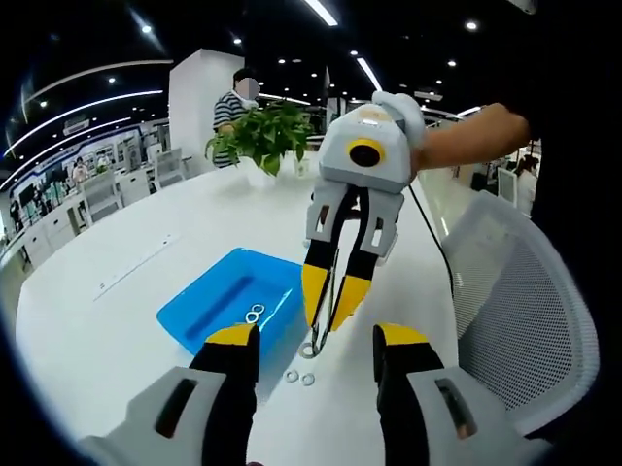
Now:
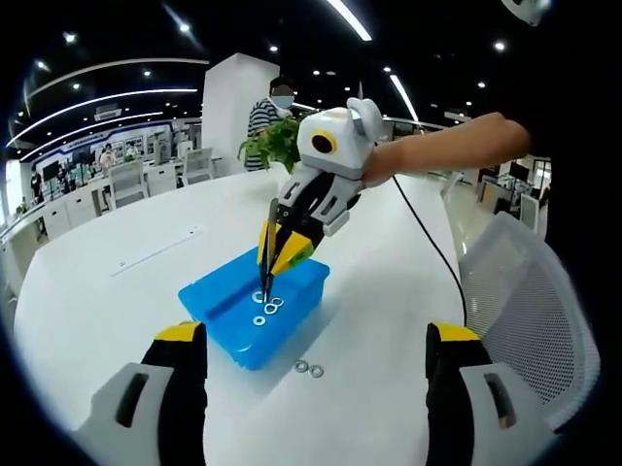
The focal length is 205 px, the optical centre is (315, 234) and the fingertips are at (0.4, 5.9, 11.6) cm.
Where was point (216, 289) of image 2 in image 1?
[196, 302]
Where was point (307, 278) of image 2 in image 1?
[286, 279]
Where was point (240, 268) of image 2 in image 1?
[217, 277]
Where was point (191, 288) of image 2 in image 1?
[169, 307]
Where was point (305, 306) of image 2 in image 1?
[287, 310]
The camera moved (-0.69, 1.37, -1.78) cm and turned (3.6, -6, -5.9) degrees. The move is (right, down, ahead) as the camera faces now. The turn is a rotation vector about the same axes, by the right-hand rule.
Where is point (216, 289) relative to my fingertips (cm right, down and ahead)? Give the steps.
Same point in image 1: (196, 302)
Lens distortion: too large to triangulate
Estimated depth ≈ 24.7 cm
Right of the camera ≈ -13.4 cm
Down from the camera ≈ 7.5 cm
From the fingertips = (right, down, depth) - fingertips = (-13.4, 7.5, 24.7) - (0.4, 5.9, 11.6) = (-13.8, 1.6, 13.1) cm
Between the fingers? no
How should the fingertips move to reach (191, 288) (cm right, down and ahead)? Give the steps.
Same point in image 1: (169, 307)
Lens distortion: too large to triangulate
Estimated depth ≈ 21.4 cm
Right of the camera ≈ -15.2 cm
Down from the camera ≈ 6.8 cm
From the fingertips = (right, down, depth) - fingertips = (-15.2, 6.8, 21.4) - (0.4, 5.9, 11.6) = (-15.6, 0.9, 9.8) cm
Between the fingers? no
